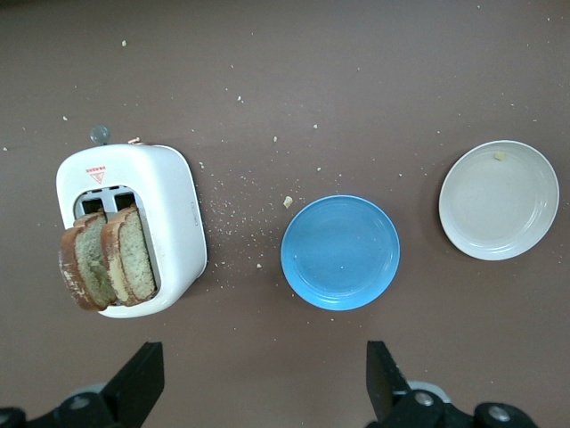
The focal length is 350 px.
(1) Could you check which is nearer to the camera, the toaster or the blue plate? Reply in plain English.
Solution: The toaster is in front.
(2) Quick check: width of the blue plate? Roughly is fine. Reply in plain English.
Solution: About 20 cm across.
(3) What's the straight distance from the blue plate @ (341, 244) over to the slice @ (82, 265)? Roughly is fine. Reply in plain English.
Solution: Roughly 38 cm.
